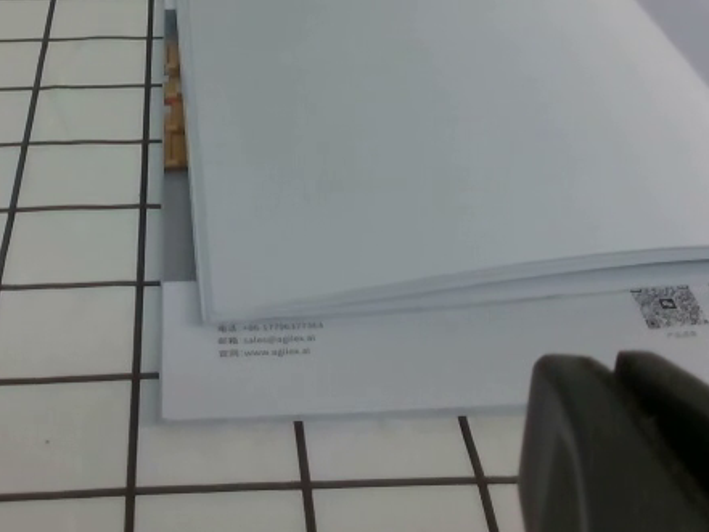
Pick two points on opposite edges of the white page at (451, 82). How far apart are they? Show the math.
Physical size ≈ 21.6 cm
Opposite edges: (189, 116), (679, 54)
Size in pixels = √((679 - 189)² + (116 - 54)²) = 494 px
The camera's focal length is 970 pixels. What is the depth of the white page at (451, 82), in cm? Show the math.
Depth = focal length × physical size / size in pixels = 970 × 21.6 / 494 = 42.4 cm
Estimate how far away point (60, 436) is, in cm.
30.2
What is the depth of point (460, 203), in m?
0.35
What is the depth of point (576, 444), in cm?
9.2
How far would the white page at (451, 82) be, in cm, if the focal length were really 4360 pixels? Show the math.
Depth = focal length × physical size / size in pixels = 4360 × 21.6 / 494 = 190.6 cm
